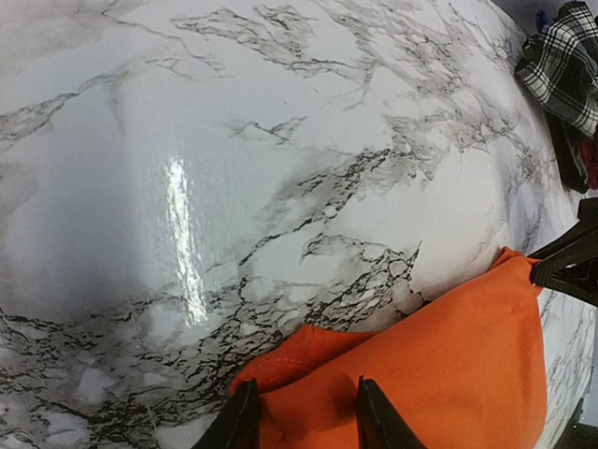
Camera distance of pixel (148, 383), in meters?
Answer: About 0.095 meters.
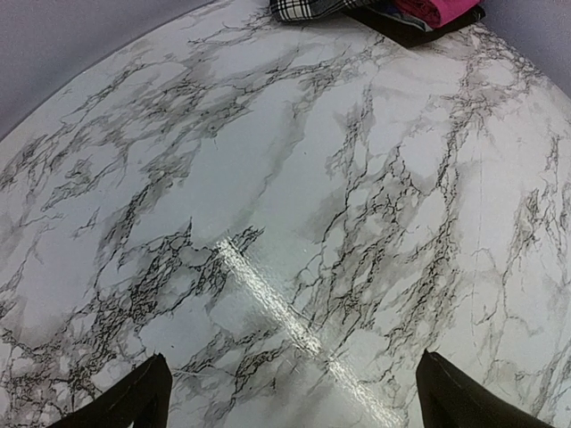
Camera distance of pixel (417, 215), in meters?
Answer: About 0.240 meters.
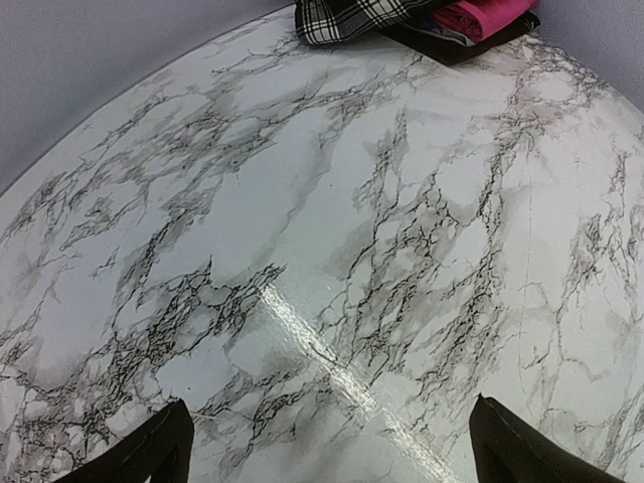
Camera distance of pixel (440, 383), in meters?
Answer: About 0.208 meters.
